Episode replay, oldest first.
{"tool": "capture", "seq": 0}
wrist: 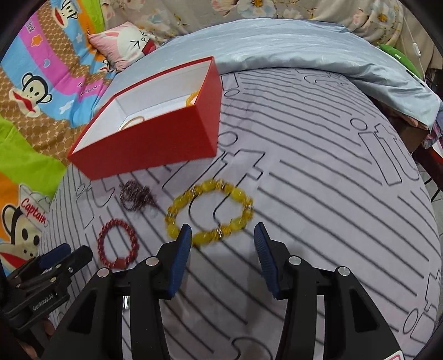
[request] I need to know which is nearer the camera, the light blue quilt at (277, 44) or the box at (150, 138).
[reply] Looking at the light blue quilt at (277, 44) and the box at (150, 138), the camera sits closer to the box.
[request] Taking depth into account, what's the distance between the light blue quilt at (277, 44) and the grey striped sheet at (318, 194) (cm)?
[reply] Going straight from the light blue quilt at (277, 44) to the grey striped sheet at (318, 194) covers 42 centimeters.
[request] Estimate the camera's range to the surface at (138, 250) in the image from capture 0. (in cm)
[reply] The surface at (138, 250) in the image from capture 0 has a depth from the camera of 15 centimeters.
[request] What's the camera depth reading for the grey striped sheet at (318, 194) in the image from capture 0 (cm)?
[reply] The depth at the grey striped sheet at (318, 194) in the image from capture 0 is 13 centimeters.
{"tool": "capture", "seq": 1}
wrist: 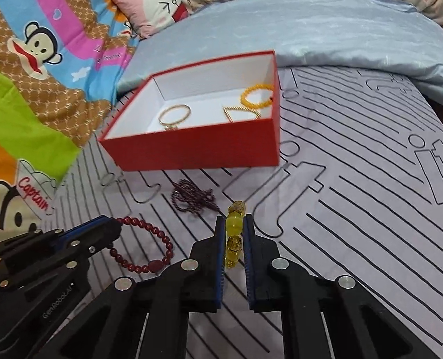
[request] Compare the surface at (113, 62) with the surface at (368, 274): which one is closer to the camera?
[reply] Checking the surface at (113, 62) against the surface at (368, 274), the one with less depth is the surface at (368, 274).
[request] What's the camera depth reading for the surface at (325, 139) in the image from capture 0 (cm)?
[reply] The camera is separated from the surface at (325, 139) in the image from capture 0 by 16 centimeters.
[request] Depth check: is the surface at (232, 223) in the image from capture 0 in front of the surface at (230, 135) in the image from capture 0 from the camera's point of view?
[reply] yes
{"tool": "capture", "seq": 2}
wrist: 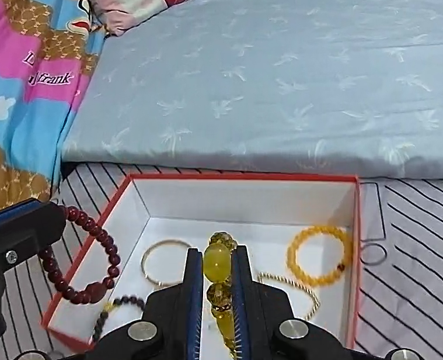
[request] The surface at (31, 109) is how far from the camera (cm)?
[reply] Measured from the camera, the surface at (31, 109) is 54 centimeters away.
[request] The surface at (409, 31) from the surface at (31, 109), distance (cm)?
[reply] The straight-line distance between the surface at (409, 31) and the surface at (31, 109) is 68 centimeters.
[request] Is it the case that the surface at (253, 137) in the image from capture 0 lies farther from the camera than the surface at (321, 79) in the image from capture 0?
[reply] no
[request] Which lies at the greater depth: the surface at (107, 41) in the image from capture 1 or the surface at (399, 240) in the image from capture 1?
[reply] In terms of distance to the camera, between the surface at (107, 41) in the image from capture 1 and the surface at (399, 240) in the image from capture 1 the larger belongs to the surface at (107, 41) in the image from capture 1.
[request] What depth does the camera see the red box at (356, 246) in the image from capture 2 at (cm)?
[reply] The camera sees the red box at (356, 246) in the image from capture 2 at a depth of 25 centimeters.
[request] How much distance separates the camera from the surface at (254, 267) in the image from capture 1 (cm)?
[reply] The z-distance from the camera to the surface at (254, 267) in the image from capture 1 is 8 centimeters.
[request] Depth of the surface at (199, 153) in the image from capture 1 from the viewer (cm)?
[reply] The depth at the surface at (199, 153) in the image from capture 1 is 24 centimeters.
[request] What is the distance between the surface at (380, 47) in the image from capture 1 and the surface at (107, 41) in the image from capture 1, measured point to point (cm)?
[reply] The surface at (107, 41) in the image from capture 1 lies at a distance from the surface at (380, 47) in the image from capture 1 of about 86 centimeters.
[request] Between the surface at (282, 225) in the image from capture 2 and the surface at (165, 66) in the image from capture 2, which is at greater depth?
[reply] Given the surface at (282, 225) in the image from capture 2 and the surface at (165, 66) in the image from capture 2, the farther one from the lens is the surface at (165, 66) in the image from capture 2.
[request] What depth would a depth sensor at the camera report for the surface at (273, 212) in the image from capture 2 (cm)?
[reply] Relative to the camera, the surface at (273, 212) in the image from capture 2 sits at a depth of 35 centimeters.
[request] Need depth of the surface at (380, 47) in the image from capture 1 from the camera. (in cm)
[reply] Along the camera's viewing axis, the surface at (380, 47) in the image from capture 1 is 29 centimeters out.
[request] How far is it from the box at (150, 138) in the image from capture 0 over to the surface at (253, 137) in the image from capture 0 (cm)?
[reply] Measured point to point, the box at (150, 138) in the image from capture 0 and the surface at (253, 137) in the image from capture 0 are 11 centimeters apart.
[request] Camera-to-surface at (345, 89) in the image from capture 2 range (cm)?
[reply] In camera coordinates, the surface at (345, 89) in the image from capture 2 has a depth of 45 centimeters.
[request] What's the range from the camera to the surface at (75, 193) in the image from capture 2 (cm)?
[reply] Along the camera's viewing axis, the surface at (75, 193) in the image from capture 2 is 47 centimeters out.
